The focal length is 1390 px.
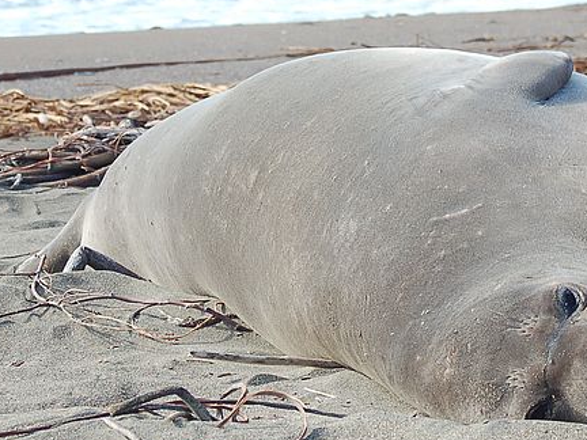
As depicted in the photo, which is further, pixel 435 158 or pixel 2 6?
pixel 2 6

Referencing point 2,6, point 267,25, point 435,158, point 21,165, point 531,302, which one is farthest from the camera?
point 2,6

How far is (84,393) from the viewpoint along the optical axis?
314cm

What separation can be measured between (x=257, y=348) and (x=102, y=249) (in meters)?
1.21

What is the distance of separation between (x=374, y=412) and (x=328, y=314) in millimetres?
355

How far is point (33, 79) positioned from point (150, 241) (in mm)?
6132

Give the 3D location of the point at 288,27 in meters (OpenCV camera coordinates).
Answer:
(-0.05, -1.90, 13.69)

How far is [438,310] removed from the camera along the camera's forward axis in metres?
2.81

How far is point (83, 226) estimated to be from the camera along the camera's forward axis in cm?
480

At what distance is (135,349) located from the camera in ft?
11.9

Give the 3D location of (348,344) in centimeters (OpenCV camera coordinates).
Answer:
(12, 28, 314)

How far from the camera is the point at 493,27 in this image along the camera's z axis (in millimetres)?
13345

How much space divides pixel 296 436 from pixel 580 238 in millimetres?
716

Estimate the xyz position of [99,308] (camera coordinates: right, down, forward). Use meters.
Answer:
(-0.57, 0.26, 4.08)

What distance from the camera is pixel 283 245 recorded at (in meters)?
3.37

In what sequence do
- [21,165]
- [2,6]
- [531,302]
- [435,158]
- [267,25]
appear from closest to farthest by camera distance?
1. [531,302]
2. [435,158]
3. [21,165]
4. [267,25]
5. [2,6]

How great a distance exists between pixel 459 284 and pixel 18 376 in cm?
117

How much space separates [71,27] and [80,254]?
11.8m

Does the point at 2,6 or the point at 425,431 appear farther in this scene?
the point at 2,6

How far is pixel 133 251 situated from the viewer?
4.46 m

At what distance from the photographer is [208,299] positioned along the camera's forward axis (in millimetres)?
4044

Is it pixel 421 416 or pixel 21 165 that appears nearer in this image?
pixel 421 416

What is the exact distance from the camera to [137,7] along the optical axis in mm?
18931
